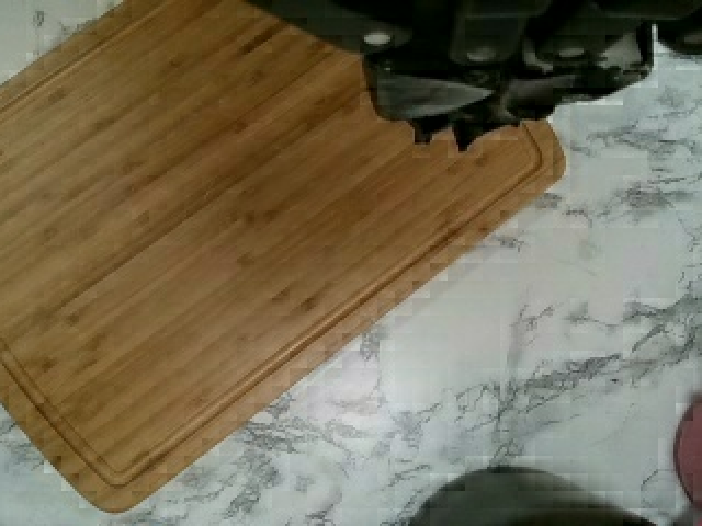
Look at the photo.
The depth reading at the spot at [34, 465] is 45.1 cm.
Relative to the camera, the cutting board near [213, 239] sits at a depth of 46.4 cm.
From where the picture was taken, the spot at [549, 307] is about 48.1 cm away.
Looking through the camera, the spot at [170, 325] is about 45.6 cm away.
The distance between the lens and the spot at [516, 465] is 46.5 cm.
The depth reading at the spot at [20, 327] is 45.5 cm.
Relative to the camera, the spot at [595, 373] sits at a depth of 47.6 cm.
